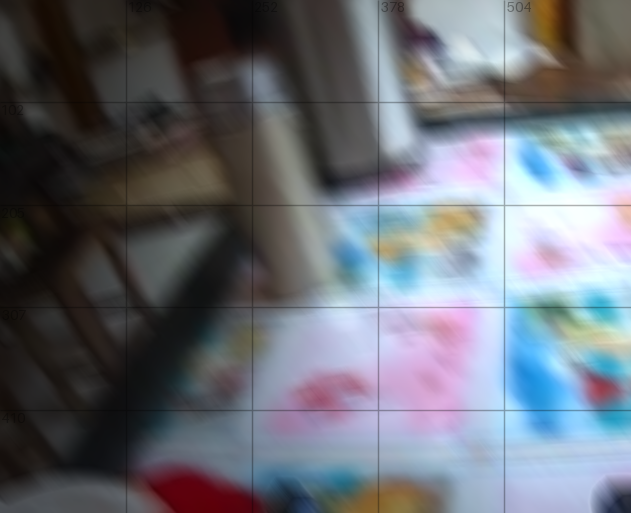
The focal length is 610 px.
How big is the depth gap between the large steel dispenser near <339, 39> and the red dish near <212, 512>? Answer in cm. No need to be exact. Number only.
28
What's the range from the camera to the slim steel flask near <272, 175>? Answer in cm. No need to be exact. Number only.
43
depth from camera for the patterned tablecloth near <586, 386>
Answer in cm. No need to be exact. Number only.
32
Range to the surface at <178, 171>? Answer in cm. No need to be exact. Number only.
258
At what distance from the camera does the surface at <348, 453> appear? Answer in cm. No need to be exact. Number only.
34
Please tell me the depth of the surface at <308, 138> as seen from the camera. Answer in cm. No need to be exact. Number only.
63
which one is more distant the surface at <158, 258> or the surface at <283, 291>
surface at <158, 258>
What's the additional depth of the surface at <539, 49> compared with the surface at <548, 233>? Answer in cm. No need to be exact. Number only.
175
